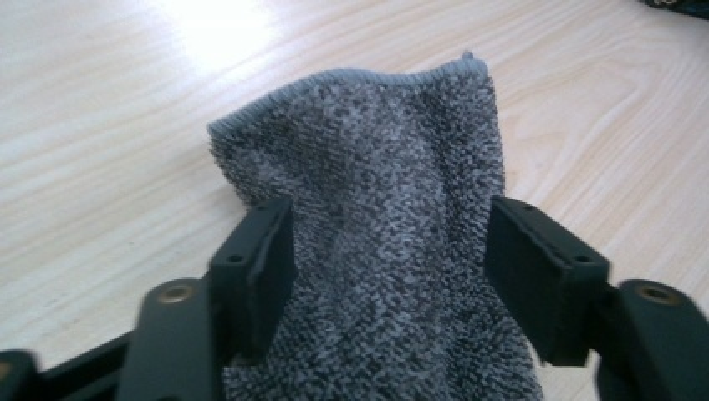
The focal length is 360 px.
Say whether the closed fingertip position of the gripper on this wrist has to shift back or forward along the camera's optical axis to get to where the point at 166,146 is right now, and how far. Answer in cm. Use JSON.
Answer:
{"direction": "forward", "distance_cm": 4.5}

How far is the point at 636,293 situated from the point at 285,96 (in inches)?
3.47

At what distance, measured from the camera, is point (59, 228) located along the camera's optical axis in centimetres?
13.6

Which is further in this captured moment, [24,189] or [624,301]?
[24,189]

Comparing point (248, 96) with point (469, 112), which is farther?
point (248, 96)

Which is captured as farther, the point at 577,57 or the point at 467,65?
the point at 577,57

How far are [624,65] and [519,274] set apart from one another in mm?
218

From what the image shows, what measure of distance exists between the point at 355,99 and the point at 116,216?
0.108 m

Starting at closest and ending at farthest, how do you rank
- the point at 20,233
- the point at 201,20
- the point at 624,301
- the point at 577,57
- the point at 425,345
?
the point at 624,301 < the point at 425,345 < the point at 20,233 < the point at 201,20 < the point at 577,57

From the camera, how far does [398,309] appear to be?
8.3cm

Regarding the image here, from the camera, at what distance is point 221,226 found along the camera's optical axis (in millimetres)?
143

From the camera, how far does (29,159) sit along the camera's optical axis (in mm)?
148

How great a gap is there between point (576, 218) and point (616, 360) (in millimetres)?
120

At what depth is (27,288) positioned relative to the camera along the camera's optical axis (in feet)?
0.409

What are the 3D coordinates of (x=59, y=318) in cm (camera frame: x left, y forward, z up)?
(10.0, 12.1, -4.0)

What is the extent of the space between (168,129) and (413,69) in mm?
129

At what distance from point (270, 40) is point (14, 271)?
15.2 cm

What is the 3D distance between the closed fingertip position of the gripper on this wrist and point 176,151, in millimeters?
102

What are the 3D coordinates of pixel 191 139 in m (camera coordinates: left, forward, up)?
(0.073, 0.161, 0.027)

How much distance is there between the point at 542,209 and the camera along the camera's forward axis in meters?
0.165

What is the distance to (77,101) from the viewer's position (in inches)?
6.46

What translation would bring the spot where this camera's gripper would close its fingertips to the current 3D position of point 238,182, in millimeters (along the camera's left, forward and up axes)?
(47, 4, 13)

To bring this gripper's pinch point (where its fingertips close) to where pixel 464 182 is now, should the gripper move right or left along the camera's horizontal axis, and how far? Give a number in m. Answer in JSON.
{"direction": "right", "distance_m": 0.021}

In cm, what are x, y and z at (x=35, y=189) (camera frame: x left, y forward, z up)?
(12.6, 14.2, 0.4)

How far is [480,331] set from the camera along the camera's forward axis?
3.63 inches

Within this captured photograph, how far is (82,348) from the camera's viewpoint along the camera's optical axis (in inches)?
4.64

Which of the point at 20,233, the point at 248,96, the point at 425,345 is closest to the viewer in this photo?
the point at 425,345
